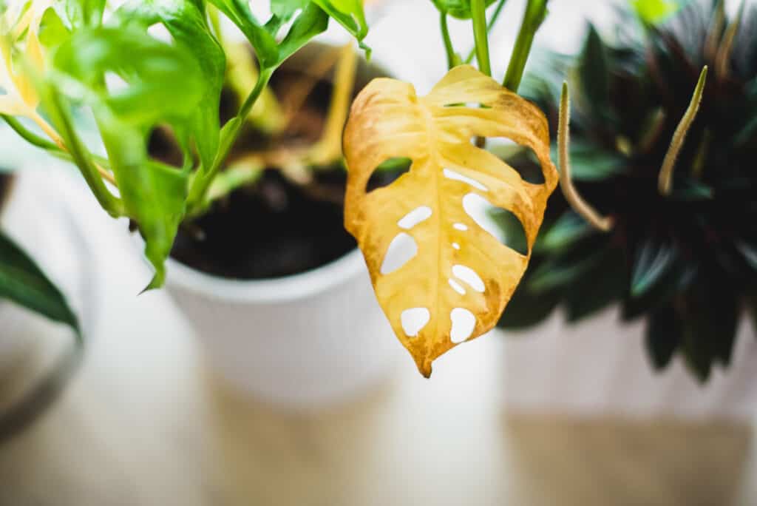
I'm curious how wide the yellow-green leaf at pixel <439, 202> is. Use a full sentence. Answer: Side to side, the width of the yellow-green leaf at pixel <439, 202> is about 8.7 cm.
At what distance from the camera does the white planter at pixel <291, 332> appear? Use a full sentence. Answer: The white planter at pixel <291, 332> has a depth from the camera of 67.7 cm.
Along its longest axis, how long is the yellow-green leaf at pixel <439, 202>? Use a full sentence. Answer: Measured end to end, the yellow-green leaf at pixel <439, 202> is approximately 13.3 cm.
